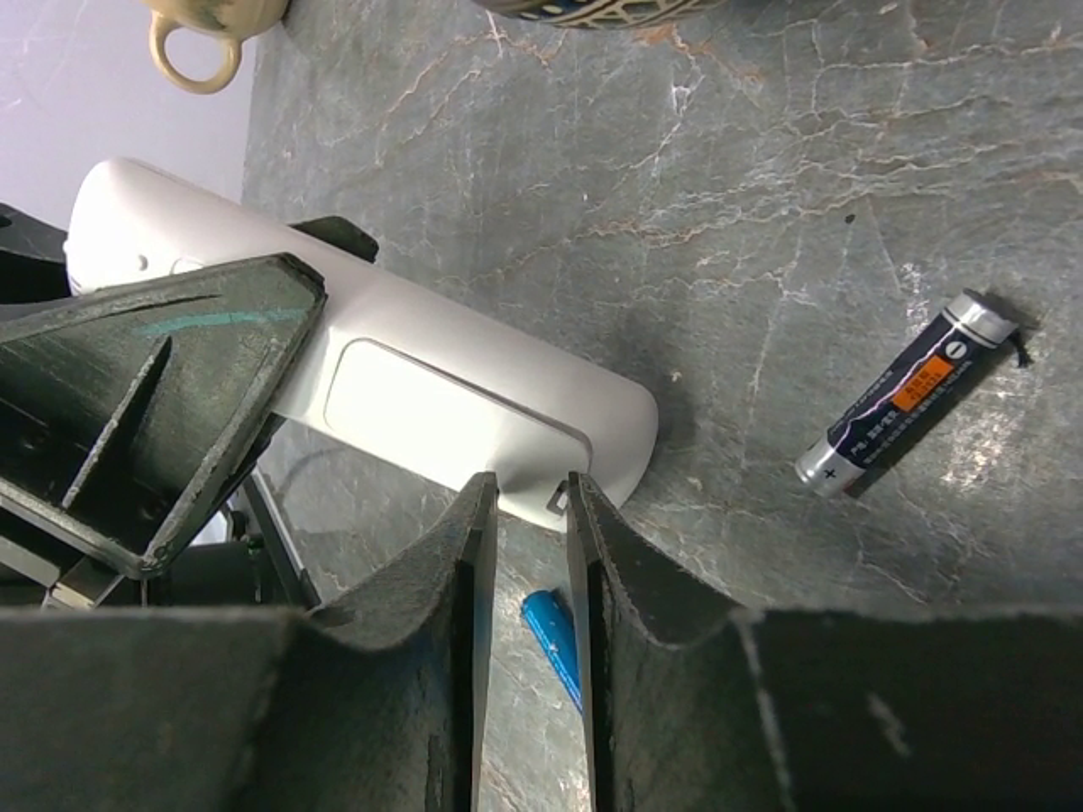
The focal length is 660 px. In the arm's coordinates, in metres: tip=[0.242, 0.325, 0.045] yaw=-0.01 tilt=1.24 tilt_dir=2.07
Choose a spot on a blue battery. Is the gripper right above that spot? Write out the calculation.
Blue battery: at (554, 630)
Spot straight below the gripper: (528, 487)
Gap right in the image ≈ -0.031 m (measured in the arm's xy plane; from this camera angle, the point appears right of the landing spot)
Gap up in the image ≈ -0.041 m
Image right, in the arm's axes = (cos(yaw), sin(yaw)) = (cos(-0.01), sin(-0.01)) = (1.000, -0.010)
Image up, in the arm's axes = (-sin(yaw), cos(yaw)) = (0.010, 1.000)
Move = gap right × image right + gap up × image up = -0.031 × (1.000, -0.010) + (-0.041) × (0.010, 1.000) = (-0.031, -0.041) m
New position = tip + move = (0.242, 0.325) + (-0.031, -0.041) = (0.211, 0.284) m
Distance to move = √((-0.031)² + (-0.041)²) = 0.051 m
Lined up (within 0.02 m)? 0.051 ≥ 0.02, so no
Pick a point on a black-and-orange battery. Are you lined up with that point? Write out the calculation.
Black-and-orange battery: at (968, 329)
Spot straight below the gripper: (528, 487)
Gap right in the image ≈ 0.082 m
Gap up in the image ≈ 0.026 m
Image right, in the arm's axes = (cos(yaw), sin(yaw)) = (cos(-0.01), sin(-0.01)) = (1.000, -0.010)
Image up, in the arm's axes = (-sin(yaw), cos(yaw)) = (0.010, 1.000)
Move = gap right × image right + gap up × image up = 0.082 × (1.000, -0.010) + 0.026 × (0.010, 1.000) = (0.082, 0.025) m
New position = tip + move = (0.242, 0.325) + (0.082, 0.025) = (0.324, 0.350) m
Distance to move = √(0.082² + 0.025²) = 0.086 m
Lined up (within 0.02 m)? 0.086 ≥ 0.02, so no
